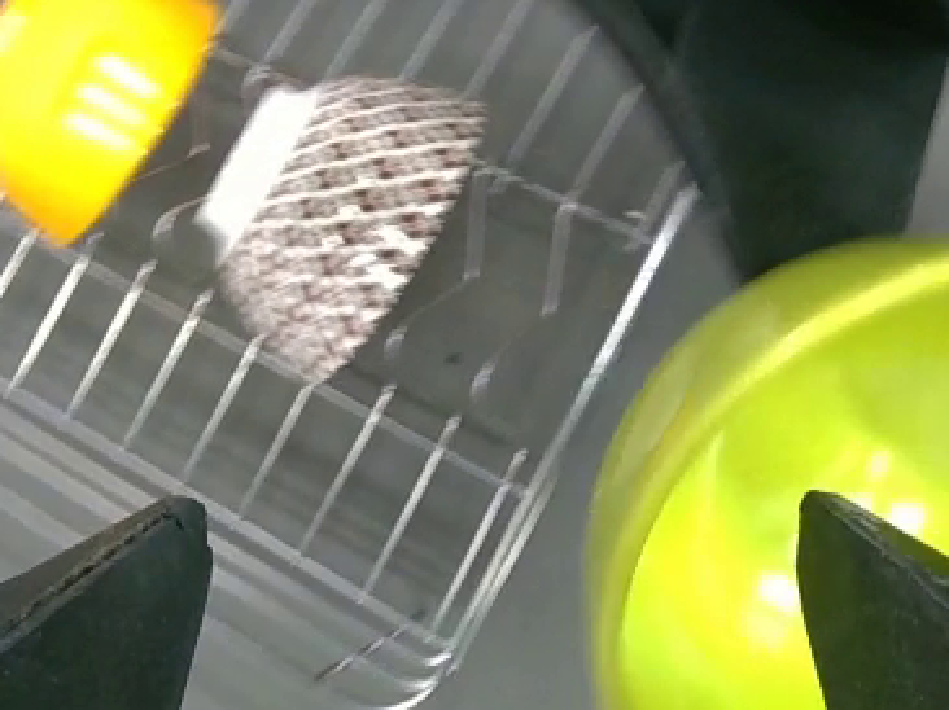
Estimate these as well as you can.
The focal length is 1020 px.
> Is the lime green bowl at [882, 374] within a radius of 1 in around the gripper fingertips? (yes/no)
no
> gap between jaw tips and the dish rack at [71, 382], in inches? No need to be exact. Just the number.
14
